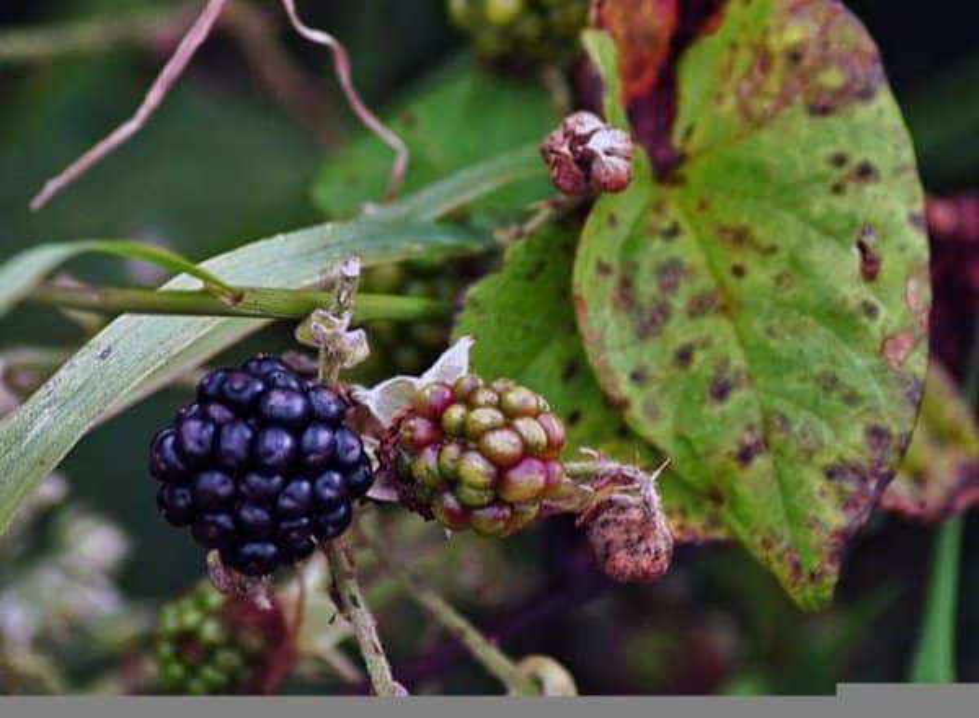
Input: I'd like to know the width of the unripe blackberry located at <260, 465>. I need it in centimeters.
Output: 1.7 cm
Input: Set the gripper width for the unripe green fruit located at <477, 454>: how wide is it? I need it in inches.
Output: 0.5 in
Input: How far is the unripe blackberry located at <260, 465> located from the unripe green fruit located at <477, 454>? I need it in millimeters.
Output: 18 mm
